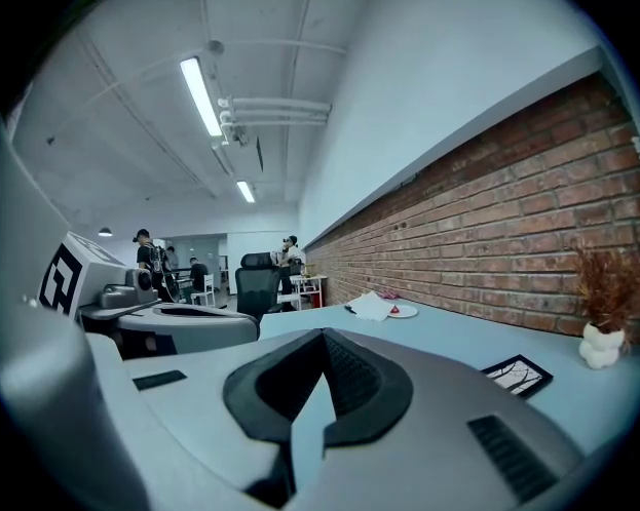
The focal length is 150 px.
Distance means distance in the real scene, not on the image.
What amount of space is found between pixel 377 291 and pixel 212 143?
2910 mm

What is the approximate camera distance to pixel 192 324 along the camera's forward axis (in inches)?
3.16

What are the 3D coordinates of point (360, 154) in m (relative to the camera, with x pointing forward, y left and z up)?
(0.962, -0.280, 0.715)

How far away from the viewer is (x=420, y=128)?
0.458 m

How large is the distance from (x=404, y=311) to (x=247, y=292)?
141.6 cm

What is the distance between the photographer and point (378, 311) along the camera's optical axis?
0.657 meters

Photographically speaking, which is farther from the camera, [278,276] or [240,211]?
[240,211]

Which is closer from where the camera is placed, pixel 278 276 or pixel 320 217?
pixel 278 276

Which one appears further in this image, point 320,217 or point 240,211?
point 240,211

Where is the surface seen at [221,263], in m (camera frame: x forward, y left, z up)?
(4.962, 3.464, -0.277)

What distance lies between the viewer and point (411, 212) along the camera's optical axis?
0.756 metres

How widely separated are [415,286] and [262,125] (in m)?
2.881

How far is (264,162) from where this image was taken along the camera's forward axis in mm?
2901

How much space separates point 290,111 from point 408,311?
7.329 ft

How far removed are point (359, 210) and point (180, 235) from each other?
225.70 inches

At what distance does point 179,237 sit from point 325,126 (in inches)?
222.80

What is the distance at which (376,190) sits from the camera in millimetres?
857

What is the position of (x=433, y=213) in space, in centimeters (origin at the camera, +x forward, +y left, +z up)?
(62.2, -53.2, 19.6)

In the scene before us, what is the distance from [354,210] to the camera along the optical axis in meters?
1.249

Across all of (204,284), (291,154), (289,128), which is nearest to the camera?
(289,128)

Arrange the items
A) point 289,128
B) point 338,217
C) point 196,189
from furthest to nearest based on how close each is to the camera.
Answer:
point 196,189 > point 289,128 > point 338,217

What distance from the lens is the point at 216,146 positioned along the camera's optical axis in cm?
178.3

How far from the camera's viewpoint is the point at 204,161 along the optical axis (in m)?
2.606
